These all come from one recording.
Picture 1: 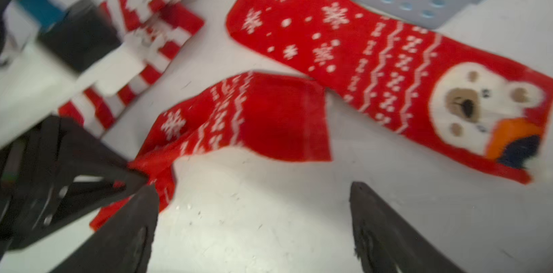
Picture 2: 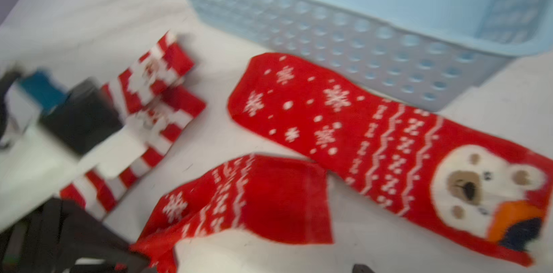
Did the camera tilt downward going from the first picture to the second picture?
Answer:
no
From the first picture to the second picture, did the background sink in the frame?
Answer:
yes
